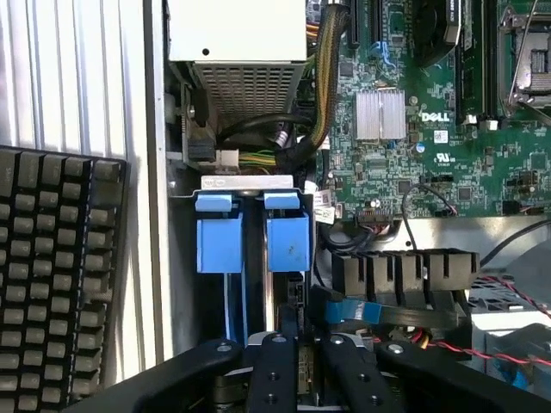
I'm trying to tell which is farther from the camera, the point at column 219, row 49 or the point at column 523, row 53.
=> the point at column 523, row 53
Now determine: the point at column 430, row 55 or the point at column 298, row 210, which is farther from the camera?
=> the point at column 430, row 55
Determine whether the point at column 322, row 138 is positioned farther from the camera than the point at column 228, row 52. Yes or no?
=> yes
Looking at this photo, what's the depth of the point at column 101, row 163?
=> 28.3 centimetres
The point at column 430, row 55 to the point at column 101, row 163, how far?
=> 28.2 centimetres
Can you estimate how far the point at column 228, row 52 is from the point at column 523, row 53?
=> 30.7 centimetres
